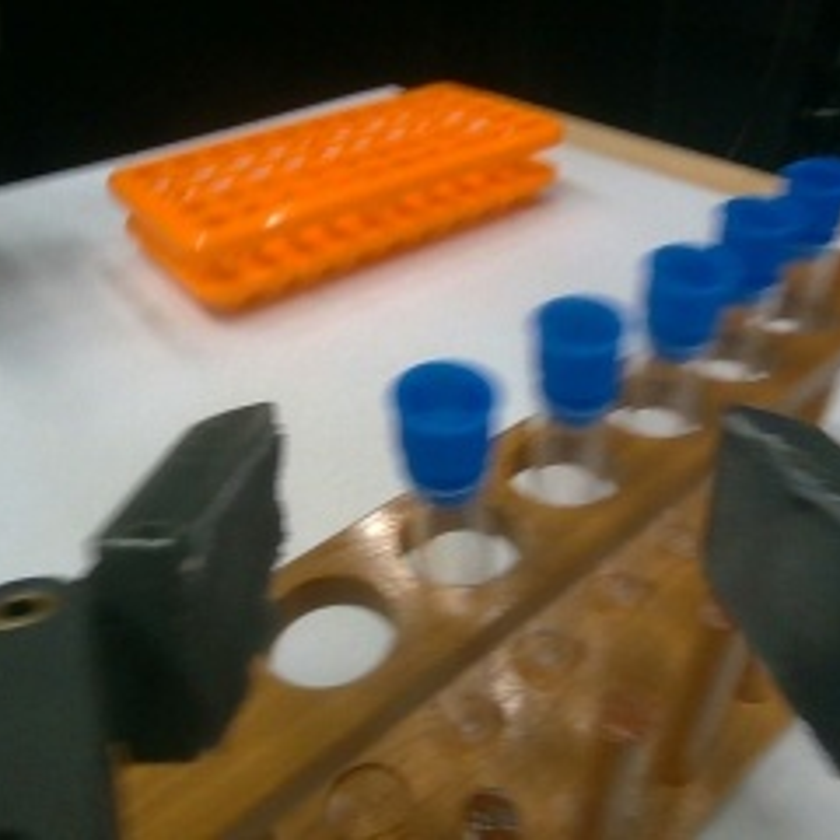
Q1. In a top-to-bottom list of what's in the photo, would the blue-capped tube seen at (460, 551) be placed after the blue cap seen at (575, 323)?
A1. yes

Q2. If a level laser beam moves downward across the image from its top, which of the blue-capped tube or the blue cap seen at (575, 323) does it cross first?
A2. the blue cap

